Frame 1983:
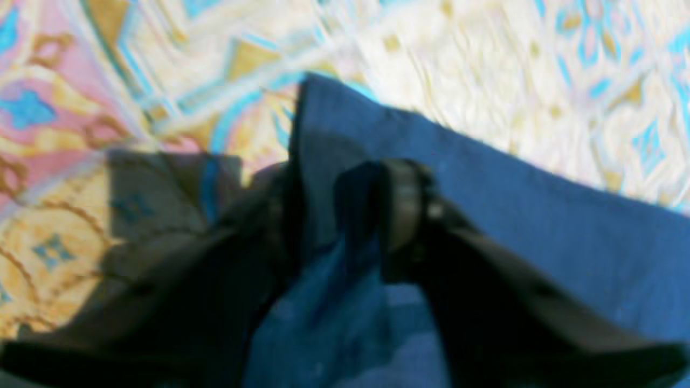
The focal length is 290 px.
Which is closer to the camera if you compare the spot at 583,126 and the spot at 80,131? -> the spot at 80,131
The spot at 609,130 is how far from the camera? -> 148 millimetres
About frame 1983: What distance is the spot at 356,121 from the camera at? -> 107 millimetres
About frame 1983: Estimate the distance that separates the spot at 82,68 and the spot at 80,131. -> 19 millimetres
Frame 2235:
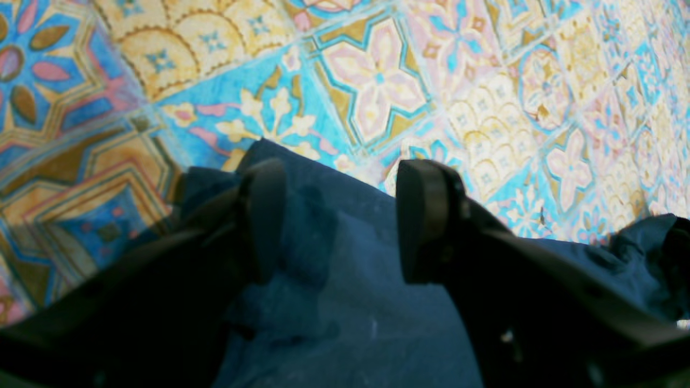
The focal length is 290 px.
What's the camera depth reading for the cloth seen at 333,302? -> 166 millimetres
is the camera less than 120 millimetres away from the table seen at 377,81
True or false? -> false
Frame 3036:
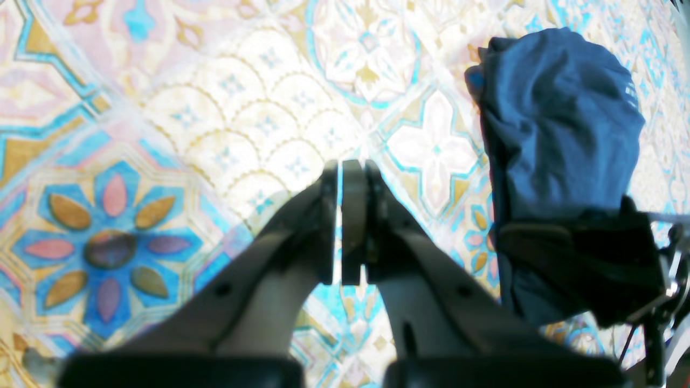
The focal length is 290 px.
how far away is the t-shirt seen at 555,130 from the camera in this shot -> 247 millimetres
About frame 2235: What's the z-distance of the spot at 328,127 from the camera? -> 189 millimetres
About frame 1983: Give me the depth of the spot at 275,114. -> 105 millimetres
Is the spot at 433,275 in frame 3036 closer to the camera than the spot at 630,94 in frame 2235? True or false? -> true
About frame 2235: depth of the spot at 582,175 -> 321 millimetres
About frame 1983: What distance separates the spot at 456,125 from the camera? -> 124 millimetres
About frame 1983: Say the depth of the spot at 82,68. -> 90 millimetres
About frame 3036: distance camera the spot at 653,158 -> 403 millimetres
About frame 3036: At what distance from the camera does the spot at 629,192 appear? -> 362 millimetres
